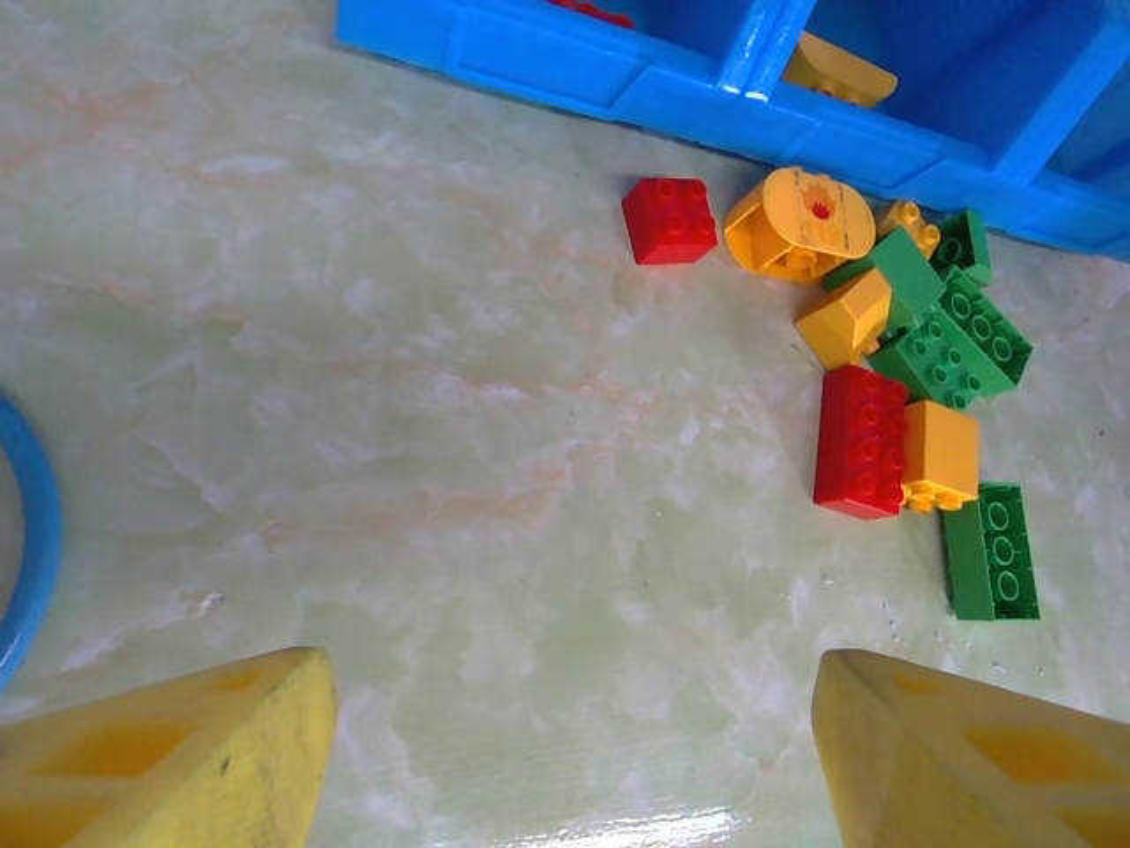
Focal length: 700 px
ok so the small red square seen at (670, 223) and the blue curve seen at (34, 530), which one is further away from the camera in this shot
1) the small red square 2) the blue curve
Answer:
1)
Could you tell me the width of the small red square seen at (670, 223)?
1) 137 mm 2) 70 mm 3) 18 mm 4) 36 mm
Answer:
4)
